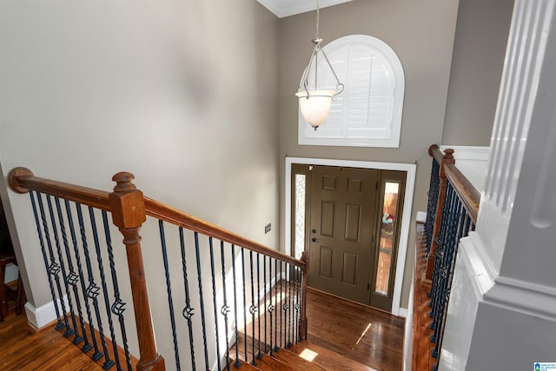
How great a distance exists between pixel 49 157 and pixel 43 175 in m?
0.11

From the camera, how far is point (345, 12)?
329 centimetres

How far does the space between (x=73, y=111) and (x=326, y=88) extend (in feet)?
9.96

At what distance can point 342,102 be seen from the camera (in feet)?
11.6

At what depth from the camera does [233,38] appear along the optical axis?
2963 mm

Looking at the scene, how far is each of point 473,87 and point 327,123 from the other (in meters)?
1.75

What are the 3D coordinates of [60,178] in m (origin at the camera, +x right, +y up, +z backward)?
(-1.40, 0.04, -1.61)

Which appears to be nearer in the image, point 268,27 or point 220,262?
point 220,262

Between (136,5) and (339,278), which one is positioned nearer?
(136,5)

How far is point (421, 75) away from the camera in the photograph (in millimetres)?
3043

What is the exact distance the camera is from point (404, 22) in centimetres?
303

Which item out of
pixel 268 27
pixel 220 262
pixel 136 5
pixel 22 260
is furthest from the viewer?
pixel 268 27

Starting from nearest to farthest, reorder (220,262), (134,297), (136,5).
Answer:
1. (134,297)
2. (136,5)
3. (220,262)

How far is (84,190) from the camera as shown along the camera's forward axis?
100cm

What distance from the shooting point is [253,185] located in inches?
143

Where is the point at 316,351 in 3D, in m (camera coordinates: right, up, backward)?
(0.41, -1.74, -2.62)

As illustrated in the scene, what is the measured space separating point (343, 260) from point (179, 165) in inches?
115

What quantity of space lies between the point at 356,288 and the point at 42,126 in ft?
13.6

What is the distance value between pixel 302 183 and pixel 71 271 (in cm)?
321

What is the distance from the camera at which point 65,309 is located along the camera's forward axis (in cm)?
155

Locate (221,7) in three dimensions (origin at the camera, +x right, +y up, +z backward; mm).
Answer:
(-623, 1950, -2727)

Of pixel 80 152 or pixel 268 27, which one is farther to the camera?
pixel 268 27

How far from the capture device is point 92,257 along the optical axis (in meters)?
1.80
